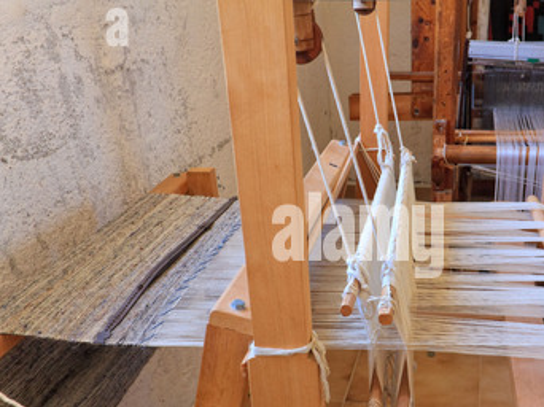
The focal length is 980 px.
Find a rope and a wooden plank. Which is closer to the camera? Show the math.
Rope: pixel (303, 350), depth ≈ 144.8 cm
Wooden plank: pixel (315, 221), depth ≈ 183.5 cm
Comparison: 144.8 < 183.5
Answer: rope
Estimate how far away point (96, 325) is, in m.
1.617
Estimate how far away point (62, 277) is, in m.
1.756
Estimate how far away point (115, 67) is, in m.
2.161
